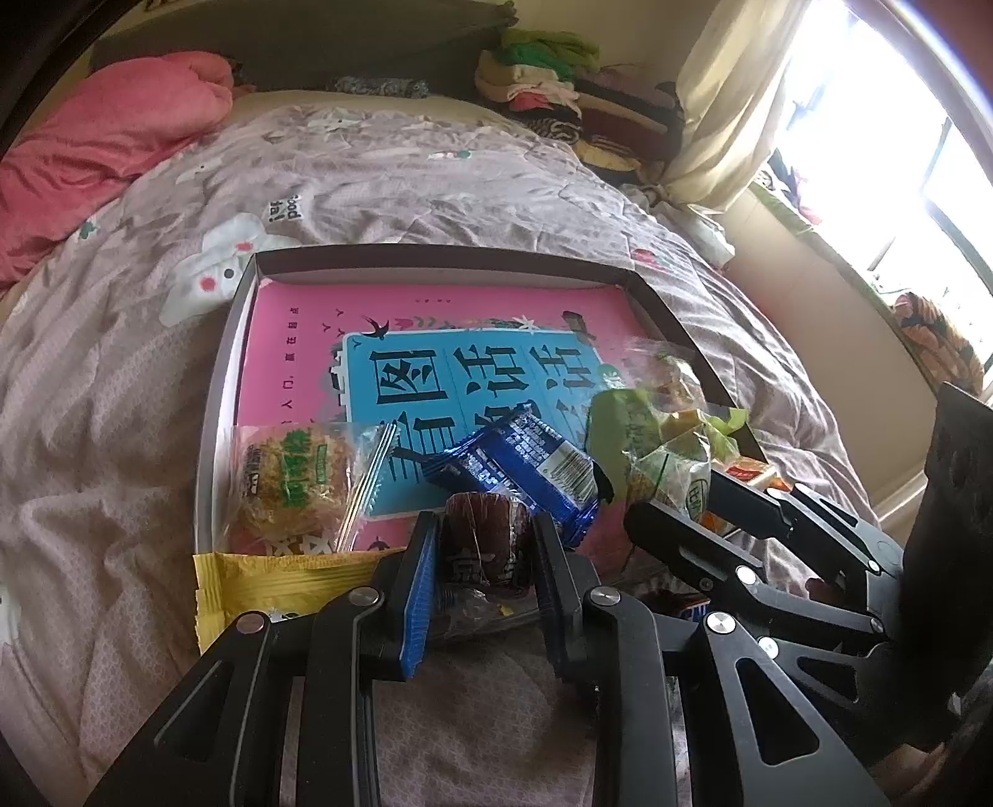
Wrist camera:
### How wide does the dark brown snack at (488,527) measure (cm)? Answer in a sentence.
To fit around the dark brown snack at (488,527), the fingers should spread 2.5 cm.

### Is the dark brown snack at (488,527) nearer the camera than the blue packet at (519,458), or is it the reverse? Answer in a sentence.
Weighing the dark brown snack at (488,527) against the blue packet at (519,458) for camera distance, the nearer is the dark brown snack.

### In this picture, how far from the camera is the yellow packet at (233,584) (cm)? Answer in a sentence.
Seen from the camera, the yellow packet at (233,584) lies at a depth of 9.2 cm.

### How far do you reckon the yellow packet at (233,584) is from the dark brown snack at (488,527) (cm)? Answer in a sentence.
distance from the yellow packet at (233,584) to the dark brown snack at (488,527) is roughly 8.3 cm

